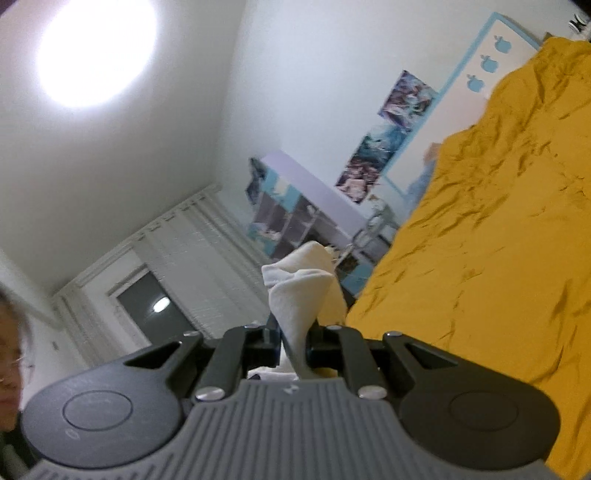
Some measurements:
Query: Which is closer to where the photo was taken from, the point at column 431, row 253 or the wrinkled mustard-yellow blanket at pixel column 498, row 240?
Result: That's the wrinkled mustard-yellow blanket at pixel column 498, row 240.
Query: Length of the straight line joining the point at column 94, row 119 and the wrinkled mustard-yellow blanket at pixel column 498, row 240?
Result: About 250cm apart.
Query: At what distance from the camera does the point at column 83, row 330 appear?
Result: 232cm.
Query: The point at column 429, row 100 and the point at column 102, row 295: which of them is farther from the lens?
Result: The point at column 102, row 295 sits farther back.
Query: how far the point at column 415, row 292 from the point at column 130, row 125
Result: I get 246cm.
Query: So how far away from us is the point at column 130, row 125 in this picture?
Result: The camera is 194cm from the point at column 130, row 125.
